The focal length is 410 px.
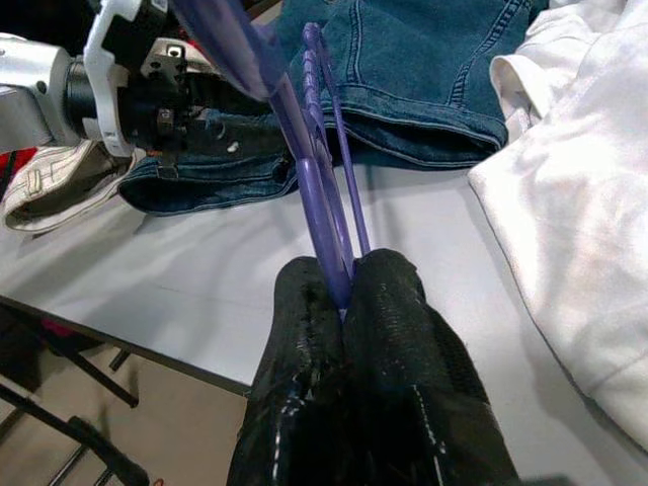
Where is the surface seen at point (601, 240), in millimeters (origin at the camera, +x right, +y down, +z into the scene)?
(111, 1, 161)

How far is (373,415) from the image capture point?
0.06 m

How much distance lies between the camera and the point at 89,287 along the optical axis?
0.30 metres

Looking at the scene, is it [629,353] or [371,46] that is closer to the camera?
[629,353]

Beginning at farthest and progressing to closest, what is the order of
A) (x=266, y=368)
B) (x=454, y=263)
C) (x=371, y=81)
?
(x=371, y=81) → (x=454, y=263) → (x=266, y=368)

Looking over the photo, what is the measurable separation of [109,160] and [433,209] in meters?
0.38

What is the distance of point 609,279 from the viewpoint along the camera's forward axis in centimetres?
15.5

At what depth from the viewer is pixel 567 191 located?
0.18 m

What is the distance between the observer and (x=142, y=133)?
243 mm

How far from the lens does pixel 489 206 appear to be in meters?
0.22

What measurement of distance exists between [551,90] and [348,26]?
0.16 meters

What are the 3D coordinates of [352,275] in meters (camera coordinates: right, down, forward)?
(0.006, 0.008, 0.085)

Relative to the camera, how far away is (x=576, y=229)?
0.17m

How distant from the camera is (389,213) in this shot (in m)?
0.27

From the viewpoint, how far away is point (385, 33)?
303mm

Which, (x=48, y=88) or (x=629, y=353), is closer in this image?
(x=629, y=353)

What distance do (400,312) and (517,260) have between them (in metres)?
0.15

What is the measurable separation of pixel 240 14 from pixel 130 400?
124.3cm

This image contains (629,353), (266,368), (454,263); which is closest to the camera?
(266,368)

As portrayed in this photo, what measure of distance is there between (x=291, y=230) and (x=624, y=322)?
0.19m

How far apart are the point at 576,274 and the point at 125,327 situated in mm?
243

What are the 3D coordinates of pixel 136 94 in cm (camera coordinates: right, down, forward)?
(-10.5, -8.2, 23.2)

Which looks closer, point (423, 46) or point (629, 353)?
point (629, 353)
